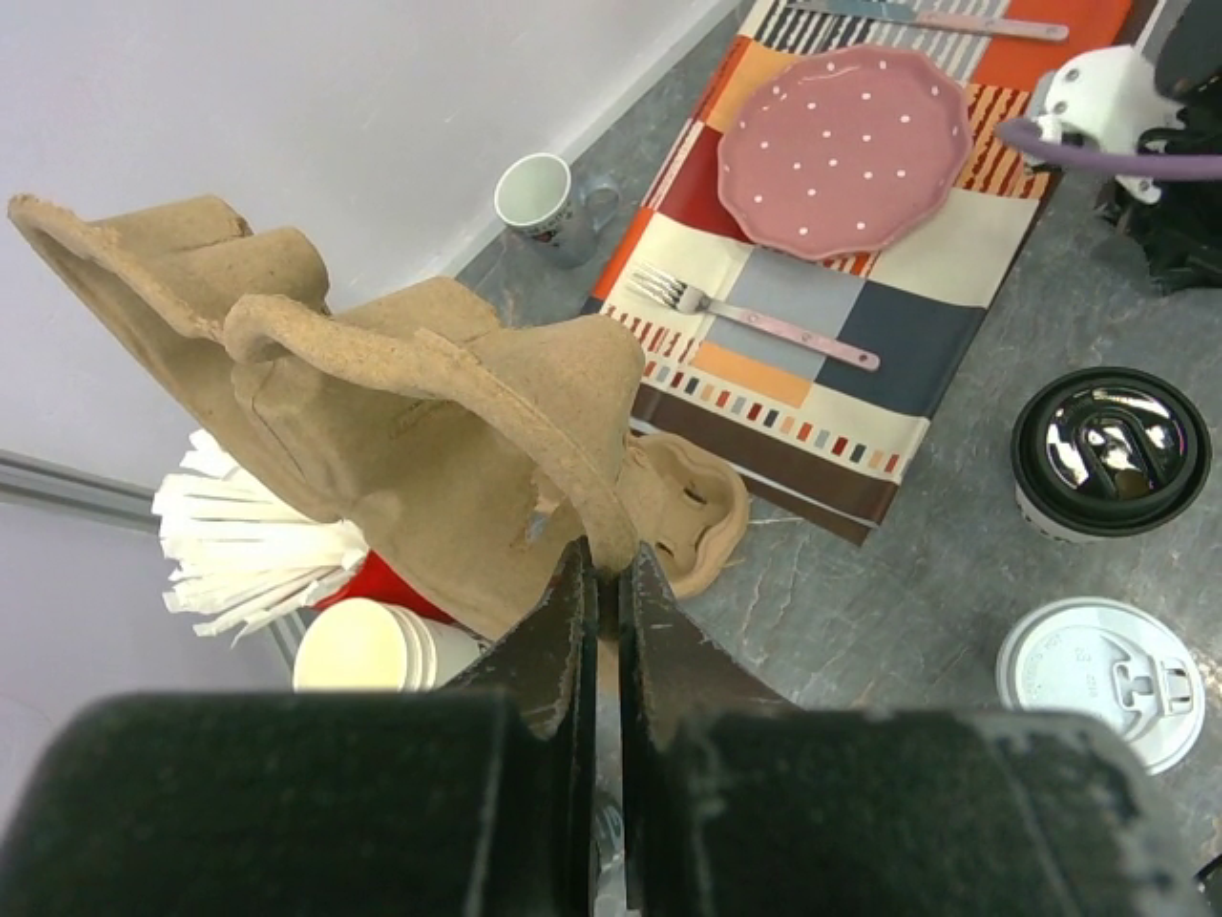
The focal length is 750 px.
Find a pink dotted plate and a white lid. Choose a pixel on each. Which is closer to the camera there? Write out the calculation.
Pink dotted plate: pixel (850, 148), depth ≈ 60.2 cm
White lid: pixel (1093, 658), depth ≈ 37.3 cm
Depths: 37.3 < 60.2
Closer to the camera: white lid
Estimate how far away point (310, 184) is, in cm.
61.4
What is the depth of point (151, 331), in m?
0.181
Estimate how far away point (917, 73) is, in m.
0.593
